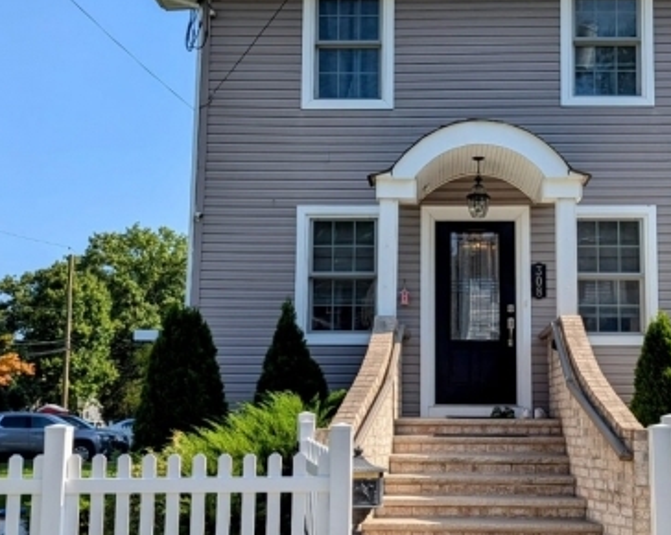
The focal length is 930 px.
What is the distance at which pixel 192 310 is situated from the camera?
9.90 meters

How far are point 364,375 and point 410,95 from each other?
13.1 feet

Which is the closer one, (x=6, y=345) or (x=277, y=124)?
(x=277, y=124)

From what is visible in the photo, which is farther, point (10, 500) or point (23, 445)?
point (23, 445)

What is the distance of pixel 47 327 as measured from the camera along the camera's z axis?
4405 centimetres

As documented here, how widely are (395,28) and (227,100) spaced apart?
6.96 ft

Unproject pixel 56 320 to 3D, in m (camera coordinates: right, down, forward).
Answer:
(-12.72, 2.42, 43.57)

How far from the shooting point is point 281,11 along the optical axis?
36.1ft

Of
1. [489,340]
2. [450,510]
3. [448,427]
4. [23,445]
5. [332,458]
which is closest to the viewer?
[332,458]

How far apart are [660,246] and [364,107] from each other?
3.72 meters

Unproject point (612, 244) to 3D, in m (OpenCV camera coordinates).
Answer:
(3.15, -0.26, 10.36)

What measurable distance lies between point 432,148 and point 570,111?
203 cm

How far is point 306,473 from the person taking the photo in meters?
5.05

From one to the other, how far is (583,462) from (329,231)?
424cm

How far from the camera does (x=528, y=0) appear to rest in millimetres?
10773

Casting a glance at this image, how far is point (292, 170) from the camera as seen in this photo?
10.7 m

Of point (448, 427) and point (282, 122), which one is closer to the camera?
point (448, 427)

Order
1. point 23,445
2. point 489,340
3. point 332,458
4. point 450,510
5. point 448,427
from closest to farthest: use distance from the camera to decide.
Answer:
1. point 332,458
2. point 450,510
3. point 448,427
4. point 489,340
5. point 23,445

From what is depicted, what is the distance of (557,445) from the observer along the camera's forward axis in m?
8.48

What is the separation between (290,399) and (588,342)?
3527 millimetres

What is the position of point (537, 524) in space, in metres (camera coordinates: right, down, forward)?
(1.54, 1.96, 6.94)

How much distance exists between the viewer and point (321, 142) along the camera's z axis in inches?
423

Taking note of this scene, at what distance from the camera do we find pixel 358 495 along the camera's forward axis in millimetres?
5789
